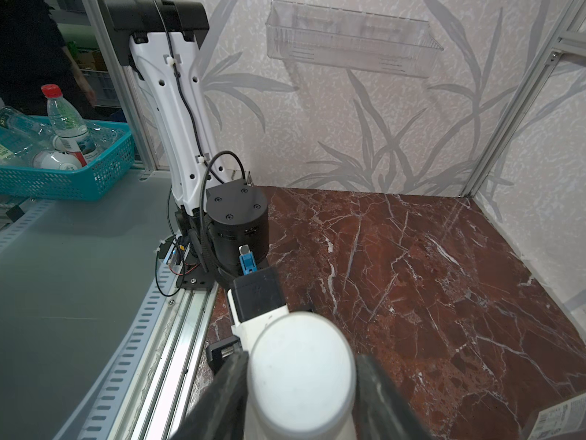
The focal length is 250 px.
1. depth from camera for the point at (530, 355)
42.7 centimetres
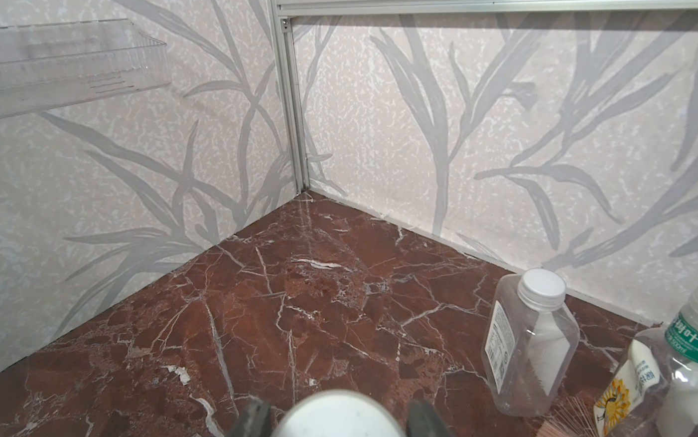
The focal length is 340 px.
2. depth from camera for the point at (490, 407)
41.0 centimetres
